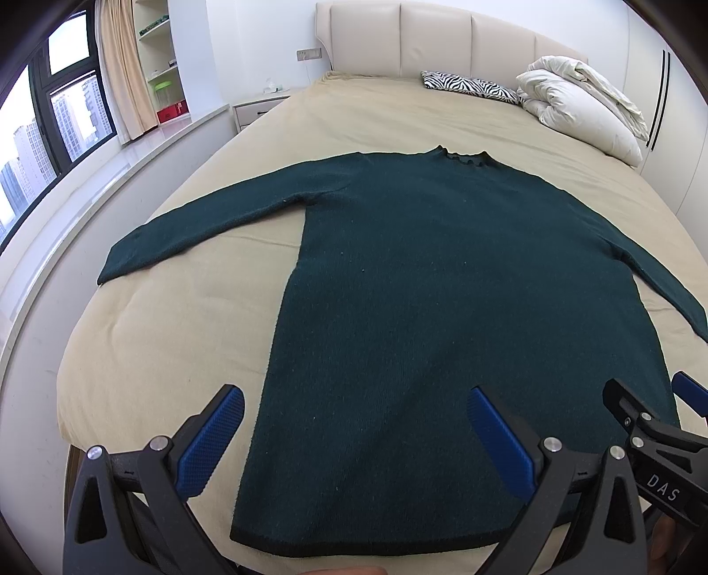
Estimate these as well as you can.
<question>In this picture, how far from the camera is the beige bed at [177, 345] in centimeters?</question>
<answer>about 20.0 centimeters</answer>
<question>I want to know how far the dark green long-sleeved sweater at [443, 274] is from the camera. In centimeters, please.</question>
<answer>about 23.0 centimeters</answer>
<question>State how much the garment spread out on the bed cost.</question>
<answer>Can't tell from the photo.</answer>
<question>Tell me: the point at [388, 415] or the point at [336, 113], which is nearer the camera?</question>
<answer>the point at [388, 415]</answer>
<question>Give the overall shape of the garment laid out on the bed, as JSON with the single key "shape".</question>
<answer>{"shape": "T-shaped"}</answer>
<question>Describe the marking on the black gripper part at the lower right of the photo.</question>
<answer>It has the letters "DAS" printed on it in a light colour.</answer>
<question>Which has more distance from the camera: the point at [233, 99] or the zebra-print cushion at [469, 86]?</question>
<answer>the point at [233, 99]</answer>
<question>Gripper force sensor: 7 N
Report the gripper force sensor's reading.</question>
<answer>7 N</answer>
